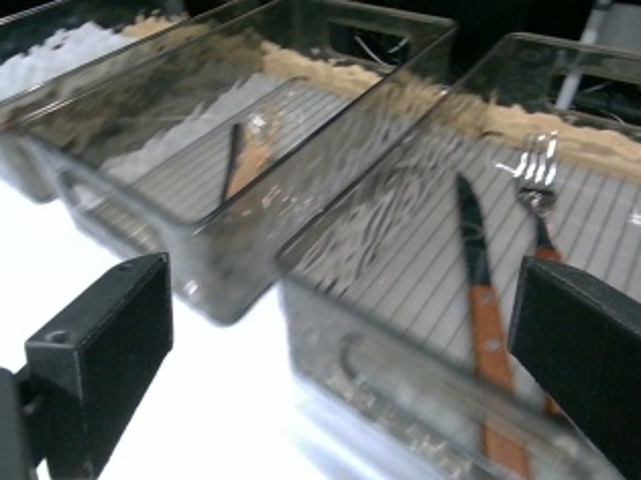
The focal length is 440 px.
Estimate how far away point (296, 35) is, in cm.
40.4
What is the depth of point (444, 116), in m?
0.253
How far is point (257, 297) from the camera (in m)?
0.246
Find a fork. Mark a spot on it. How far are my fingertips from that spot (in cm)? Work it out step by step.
Where the fingertips would meet: pixel (331, 278), depth ~ 11.2 cm
Fork: pixel (536, 173), depth ~ 30.5 cm
Ahead = object depth - fingertip depth = 30.5 - 11.2 = 19.3 cm
Right of the fingertips ~ 15.8 cm
Down from the fingertips ~ -5.8 cm
Distance = sqrt(ahead**2 + right**2 + down**2) = sqrt(19.3**2 + 15.8**2 + (-5.8)**2) = 25.6 cm
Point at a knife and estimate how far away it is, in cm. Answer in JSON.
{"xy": [505, 452], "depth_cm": 13.8}
